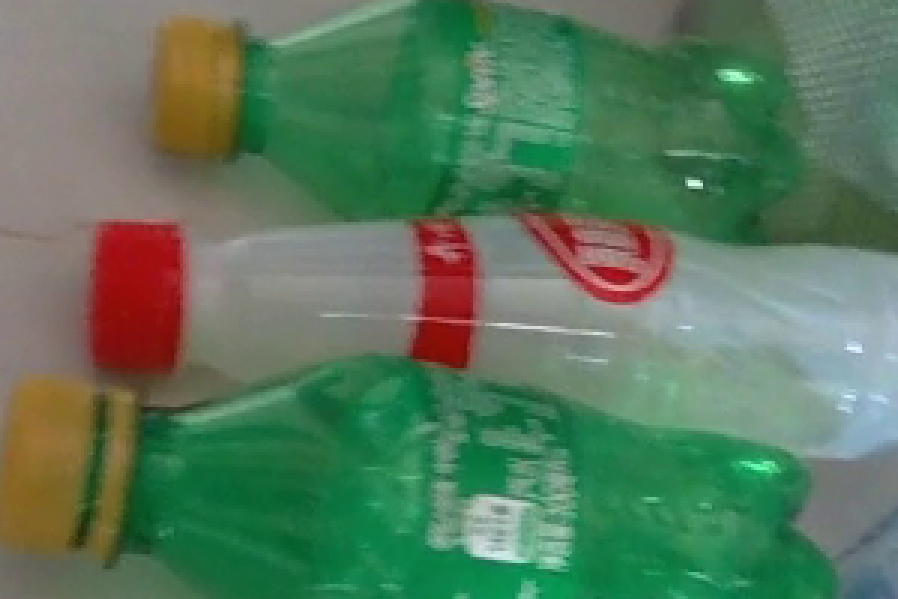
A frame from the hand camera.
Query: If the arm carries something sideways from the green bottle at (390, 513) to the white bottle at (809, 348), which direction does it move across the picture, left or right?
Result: Right.
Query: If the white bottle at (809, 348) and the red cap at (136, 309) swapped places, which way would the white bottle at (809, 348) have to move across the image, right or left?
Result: Left.
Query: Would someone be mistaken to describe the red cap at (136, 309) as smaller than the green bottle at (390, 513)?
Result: No.
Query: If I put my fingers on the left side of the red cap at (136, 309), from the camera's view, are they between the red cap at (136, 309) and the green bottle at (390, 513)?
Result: No.
